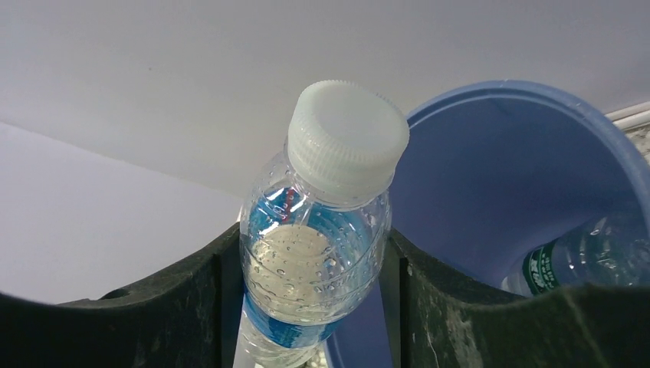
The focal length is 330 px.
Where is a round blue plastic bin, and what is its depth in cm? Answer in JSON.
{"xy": [520, 164], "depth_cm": 28.1}
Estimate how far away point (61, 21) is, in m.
0.43
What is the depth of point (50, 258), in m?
0.81
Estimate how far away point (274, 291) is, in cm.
11.8
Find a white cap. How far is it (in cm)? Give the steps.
Pixel: (348, 126)
Opposite edges: (292, 118), (396, 163)
Size in the image = √((396 - 292)² + (163 - 118)²) = 113 px
Real size ≈ 3.5 cm
Distance from the camera = focal length × real size / size in the image = 330 × 3.5 / 113 = 10.2 cm
